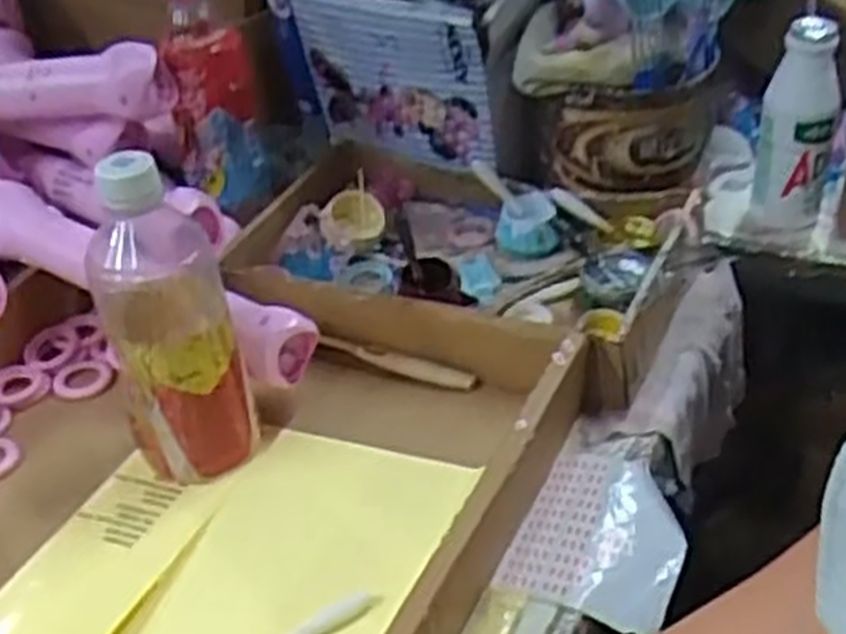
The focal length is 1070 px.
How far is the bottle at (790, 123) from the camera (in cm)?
77.1
